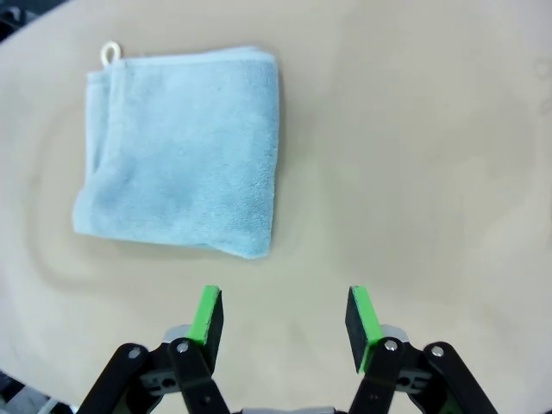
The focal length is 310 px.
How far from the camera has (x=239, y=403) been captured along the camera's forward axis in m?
0.329

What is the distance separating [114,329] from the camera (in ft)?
1.086

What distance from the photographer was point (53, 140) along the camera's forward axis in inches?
11.15

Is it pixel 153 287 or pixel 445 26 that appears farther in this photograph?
pixel 153 287

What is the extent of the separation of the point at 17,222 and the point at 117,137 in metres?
0.231

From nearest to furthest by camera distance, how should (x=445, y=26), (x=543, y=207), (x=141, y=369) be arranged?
(x=141, y=369), (x=445, y=26), (x=543, y=207)

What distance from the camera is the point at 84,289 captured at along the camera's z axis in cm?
32.3

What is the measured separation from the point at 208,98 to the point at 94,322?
0.306 metres

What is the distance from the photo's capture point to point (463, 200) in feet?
0.792

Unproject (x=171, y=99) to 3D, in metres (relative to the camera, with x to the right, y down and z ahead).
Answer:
(-0.092, -0.100, 0.248)

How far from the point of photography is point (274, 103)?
23.5cm

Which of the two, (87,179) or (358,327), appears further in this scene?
(87,179)

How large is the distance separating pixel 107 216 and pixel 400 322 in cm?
28.3

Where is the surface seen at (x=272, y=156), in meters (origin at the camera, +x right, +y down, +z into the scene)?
(-0.005, -0.046, 0.246)

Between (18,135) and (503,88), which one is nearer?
(503,88)

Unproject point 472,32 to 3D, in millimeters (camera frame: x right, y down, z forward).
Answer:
(172, -162, 205)

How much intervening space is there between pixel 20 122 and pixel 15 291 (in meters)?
0.263

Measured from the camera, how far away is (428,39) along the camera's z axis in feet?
0.702

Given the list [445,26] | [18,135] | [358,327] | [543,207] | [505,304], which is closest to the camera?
[358,327]

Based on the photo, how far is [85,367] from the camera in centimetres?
36.4

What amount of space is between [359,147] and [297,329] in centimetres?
17.9

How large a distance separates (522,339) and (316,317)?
9.91 inches

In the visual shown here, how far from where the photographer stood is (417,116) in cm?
23.2
